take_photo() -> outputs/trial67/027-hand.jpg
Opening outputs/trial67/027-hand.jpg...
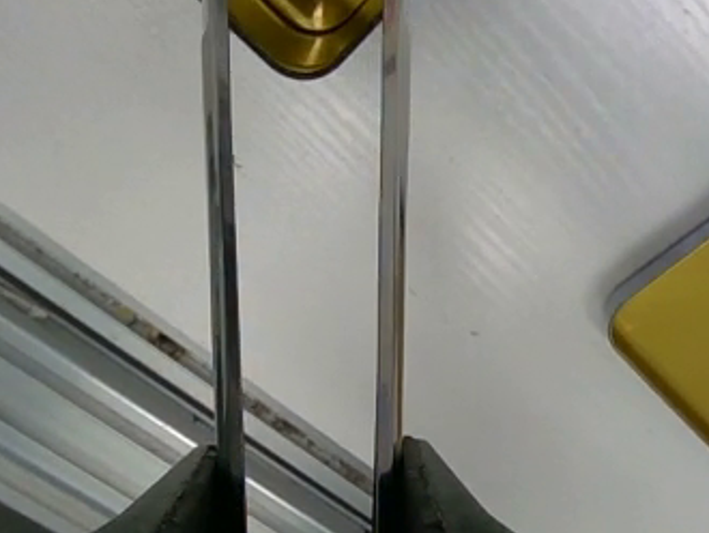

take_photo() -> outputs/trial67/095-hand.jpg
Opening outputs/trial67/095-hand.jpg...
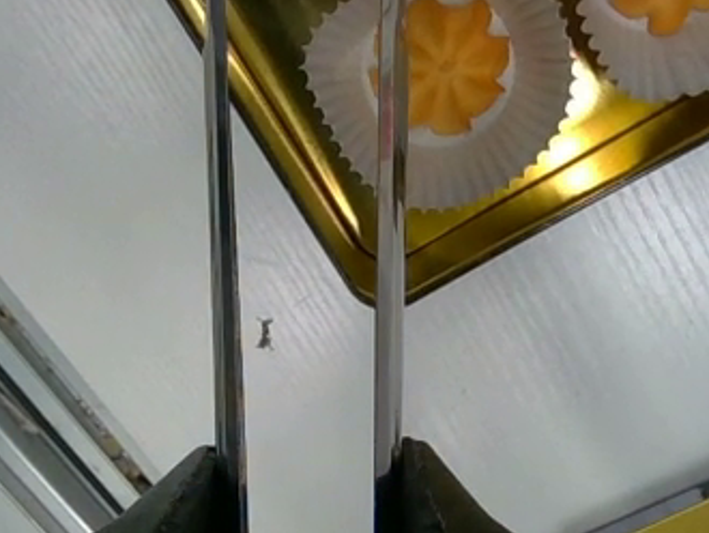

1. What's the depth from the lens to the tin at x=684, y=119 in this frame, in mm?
approx. 251mm
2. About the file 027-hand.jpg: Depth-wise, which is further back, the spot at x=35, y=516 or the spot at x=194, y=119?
the spot at x=35, y=516
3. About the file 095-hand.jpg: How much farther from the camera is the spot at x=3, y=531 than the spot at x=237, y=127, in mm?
approx. 61mm
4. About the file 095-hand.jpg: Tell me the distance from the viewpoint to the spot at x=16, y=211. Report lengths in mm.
approx. 304mm
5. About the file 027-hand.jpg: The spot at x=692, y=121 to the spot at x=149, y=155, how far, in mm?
approx. 184mm
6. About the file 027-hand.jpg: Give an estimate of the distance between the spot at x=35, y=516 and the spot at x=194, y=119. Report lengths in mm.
approx. 212mm
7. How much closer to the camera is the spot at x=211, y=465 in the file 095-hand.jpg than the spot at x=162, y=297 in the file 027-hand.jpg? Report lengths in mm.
199mm
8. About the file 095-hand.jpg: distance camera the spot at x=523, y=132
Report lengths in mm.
approx. 255mm
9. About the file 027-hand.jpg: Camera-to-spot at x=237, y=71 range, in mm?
approx. 282mm
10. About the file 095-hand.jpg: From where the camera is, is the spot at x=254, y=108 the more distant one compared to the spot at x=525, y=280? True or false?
false
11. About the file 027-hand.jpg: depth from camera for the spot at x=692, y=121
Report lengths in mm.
approx. 287mm
